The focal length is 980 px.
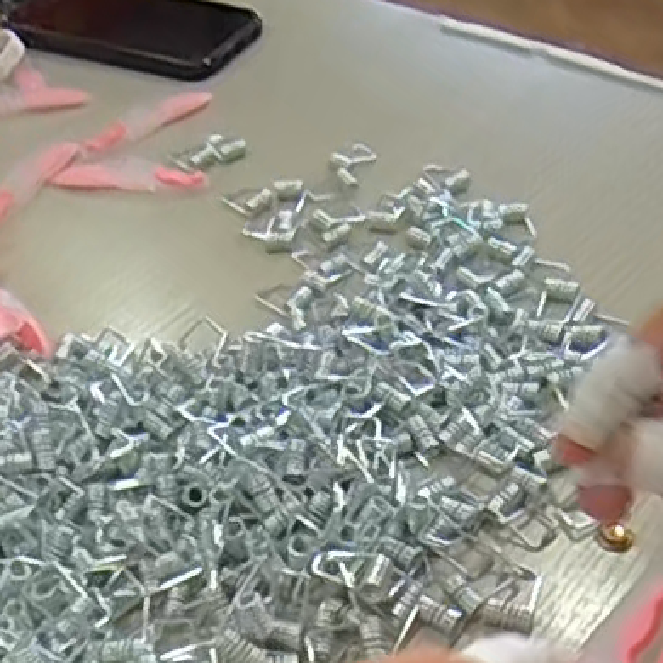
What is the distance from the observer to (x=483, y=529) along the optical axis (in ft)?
1.023

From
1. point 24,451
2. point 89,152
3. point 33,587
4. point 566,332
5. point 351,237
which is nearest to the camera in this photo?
point 33,587

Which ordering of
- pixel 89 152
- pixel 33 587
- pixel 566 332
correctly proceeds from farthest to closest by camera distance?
pixel 89 152, pixel 566 332, pixel 33 587

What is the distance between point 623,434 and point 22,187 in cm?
34.4

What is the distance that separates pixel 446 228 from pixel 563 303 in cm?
6.5

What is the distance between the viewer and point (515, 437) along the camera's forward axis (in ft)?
1.088

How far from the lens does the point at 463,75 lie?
57.8cm

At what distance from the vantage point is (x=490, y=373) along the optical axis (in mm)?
354

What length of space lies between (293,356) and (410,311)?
0.166 feet

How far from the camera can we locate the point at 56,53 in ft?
1.915

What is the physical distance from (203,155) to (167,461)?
0.669ft

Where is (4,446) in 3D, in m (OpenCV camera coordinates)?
(-0.111, 0.039, 0.335)

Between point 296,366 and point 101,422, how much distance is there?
0.241 feet

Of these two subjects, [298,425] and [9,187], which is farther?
[9,187]

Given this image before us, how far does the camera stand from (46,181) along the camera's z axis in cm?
49.1

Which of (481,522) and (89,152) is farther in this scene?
(89,152)

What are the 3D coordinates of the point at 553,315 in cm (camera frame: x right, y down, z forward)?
(8.8, -0.6, 38.3)

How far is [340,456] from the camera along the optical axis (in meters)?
0.321

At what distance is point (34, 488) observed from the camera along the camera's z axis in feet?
1.082

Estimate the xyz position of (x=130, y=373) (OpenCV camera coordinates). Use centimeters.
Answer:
(-7.6, 1.6, 37.2)

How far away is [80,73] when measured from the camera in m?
0.571

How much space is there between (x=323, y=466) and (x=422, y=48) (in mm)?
355

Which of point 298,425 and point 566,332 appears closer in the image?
point 298,425
